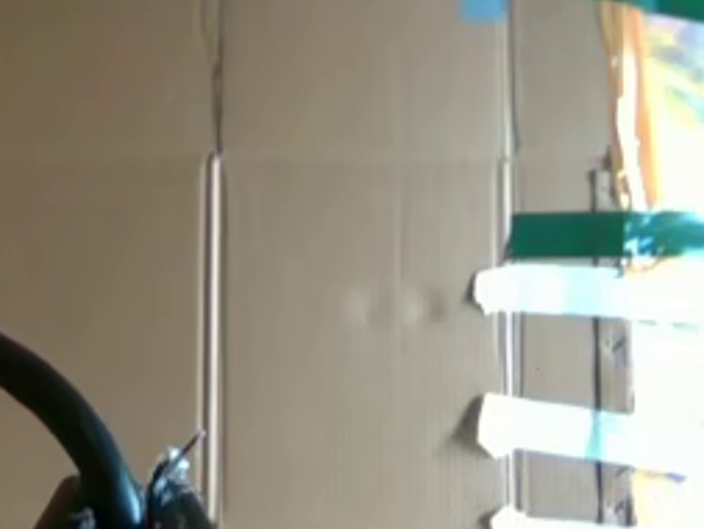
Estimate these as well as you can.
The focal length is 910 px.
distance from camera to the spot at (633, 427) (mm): 993
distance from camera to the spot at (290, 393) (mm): 952
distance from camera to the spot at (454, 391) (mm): 972
